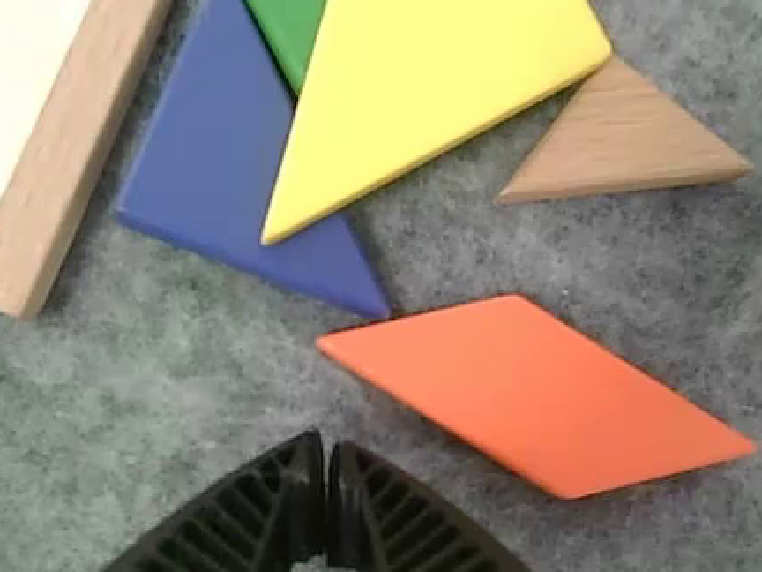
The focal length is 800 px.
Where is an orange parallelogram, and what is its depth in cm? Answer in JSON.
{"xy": [540, 394], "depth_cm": 13.0}
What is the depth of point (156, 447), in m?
0.131
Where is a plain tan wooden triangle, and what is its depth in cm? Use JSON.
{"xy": [618, 138], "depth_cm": 13.9}
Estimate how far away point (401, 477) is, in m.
0.114
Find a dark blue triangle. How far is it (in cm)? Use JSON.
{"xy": [223, 173], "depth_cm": 12.7}
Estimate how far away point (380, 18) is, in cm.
13.0
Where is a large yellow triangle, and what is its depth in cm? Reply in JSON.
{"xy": [425, 32], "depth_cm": 13.1}
